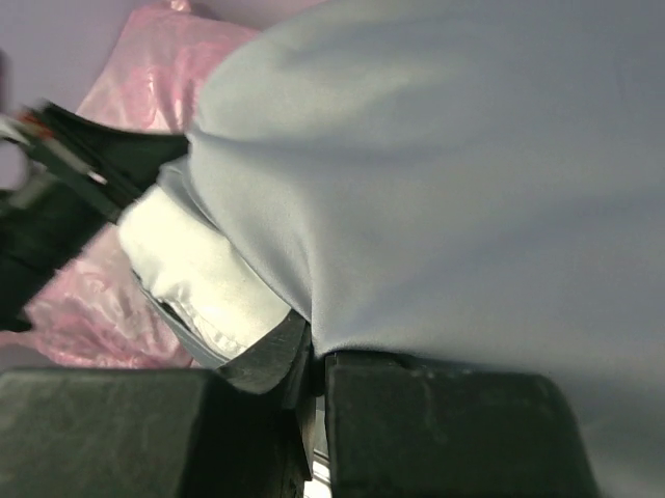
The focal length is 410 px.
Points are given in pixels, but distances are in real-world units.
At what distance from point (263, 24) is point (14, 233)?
754 millimetres

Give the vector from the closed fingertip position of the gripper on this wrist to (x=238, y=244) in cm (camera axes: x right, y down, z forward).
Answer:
(-3.0, -1.9, -0.7)

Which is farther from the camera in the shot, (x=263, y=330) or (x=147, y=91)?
(x=147, y=91)

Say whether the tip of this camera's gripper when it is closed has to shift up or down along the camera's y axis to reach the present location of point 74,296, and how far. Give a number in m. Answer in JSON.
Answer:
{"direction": "down", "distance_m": 0.053}

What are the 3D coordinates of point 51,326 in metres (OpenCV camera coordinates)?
(-0.423, 0.116, 0.590)

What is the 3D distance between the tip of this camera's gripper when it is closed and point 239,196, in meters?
0.05

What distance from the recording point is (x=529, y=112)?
155 millimetres

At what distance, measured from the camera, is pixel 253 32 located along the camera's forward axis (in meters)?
0.71

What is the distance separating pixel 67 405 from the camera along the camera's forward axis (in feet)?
0.10

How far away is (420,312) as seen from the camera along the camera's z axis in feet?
0.35

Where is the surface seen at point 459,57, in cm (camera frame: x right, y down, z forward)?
(5.1, -8.2, 17.5)

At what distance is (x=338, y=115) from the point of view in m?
0.17

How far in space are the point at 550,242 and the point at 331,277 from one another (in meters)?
0.07

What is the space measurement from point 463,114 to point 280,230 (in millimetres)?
86

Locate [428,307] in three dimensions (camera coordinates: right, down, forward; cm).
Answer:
(2.3, 1.6, 10.7)

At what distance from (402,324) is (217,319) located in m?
0.09

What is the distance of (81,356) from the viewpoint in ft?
1.99

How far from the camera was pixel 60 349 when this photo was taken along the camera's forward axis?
0.60 m

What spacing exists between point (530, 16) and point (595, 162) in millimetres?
85

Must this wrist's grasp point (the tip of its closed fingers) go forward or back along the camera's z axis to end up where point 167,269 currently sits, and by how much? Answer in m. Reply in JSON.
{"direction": "forward", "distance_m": 0.031}

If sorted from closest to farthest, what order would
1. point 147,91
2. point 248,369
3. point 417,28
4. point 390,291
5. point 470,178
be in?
point 248,369
point 390,291
point 470,178
point 417,28
point 147,91

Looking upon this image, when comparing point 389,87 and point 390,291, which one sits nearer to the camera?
point 390,291

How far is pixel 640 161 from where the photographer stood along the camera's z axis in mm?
139

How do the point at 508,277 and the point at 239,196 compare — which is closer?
the point at 508,277

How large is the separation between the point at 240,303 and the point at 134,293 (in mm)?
515

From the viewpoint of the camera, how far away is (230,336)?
0.16 m

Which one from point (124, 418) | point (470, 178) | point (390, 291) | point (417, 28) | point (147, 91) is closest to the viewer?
point (124, 418)
